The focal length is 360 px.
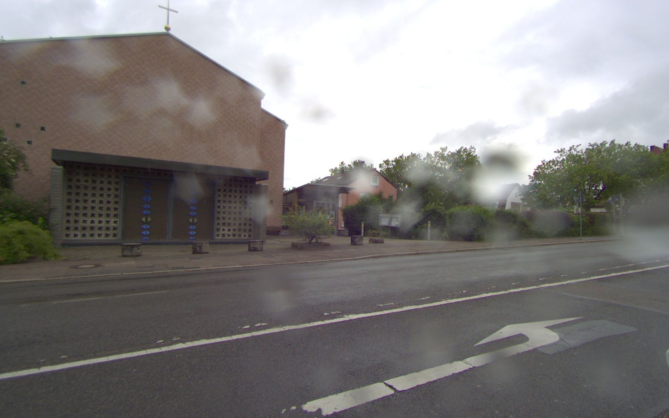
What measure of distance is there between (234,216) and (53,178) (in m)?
8.26

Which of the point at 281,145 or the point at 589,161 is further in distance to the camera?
the point at 589,161

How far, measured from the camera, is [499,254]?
1285 centimetres

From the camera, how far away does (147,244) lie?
52.1 ft

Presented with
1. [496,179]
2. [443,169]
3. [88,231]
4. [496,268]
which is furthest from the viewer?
[443,169]

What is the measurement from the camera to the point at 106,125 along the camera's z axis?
794 inches

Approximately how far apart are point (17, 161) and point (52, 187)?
3.39 metres

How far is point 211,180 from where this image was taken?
19.8 metres

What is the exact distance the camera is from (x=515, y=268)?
31.4 feet

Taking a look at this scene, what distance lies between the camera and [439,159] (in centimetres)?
6622

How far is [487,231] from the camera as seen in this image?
2187cm

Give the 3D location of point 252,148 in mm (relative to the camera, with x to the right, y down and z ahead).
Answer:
(-5694, -3999, 24745)

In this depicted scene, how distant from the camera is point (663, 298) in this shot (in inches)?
243

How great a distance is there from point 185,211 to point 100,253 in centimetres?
710

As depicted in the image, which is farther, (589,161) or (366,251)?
(589,161)

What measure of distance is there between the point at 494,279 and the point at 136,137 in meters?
20.7

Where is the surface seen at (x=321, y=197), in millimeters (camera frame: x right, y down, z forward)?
(-1108, -922, 30666)

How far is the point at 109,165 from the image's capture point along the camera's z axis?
1722cm

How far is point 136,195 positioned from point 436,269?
15276 mm

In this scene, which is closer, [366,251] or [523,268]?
[523,268]

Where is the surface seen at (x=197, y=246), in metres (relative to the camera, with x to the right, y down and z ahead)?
(-5.12, 1.34, 13.39)

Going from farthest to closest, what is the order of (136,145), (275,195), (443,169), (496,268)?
(443,169), (275,195), (136,145), (496,268)

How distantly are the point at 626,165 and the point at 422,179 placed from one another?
84.0 feet
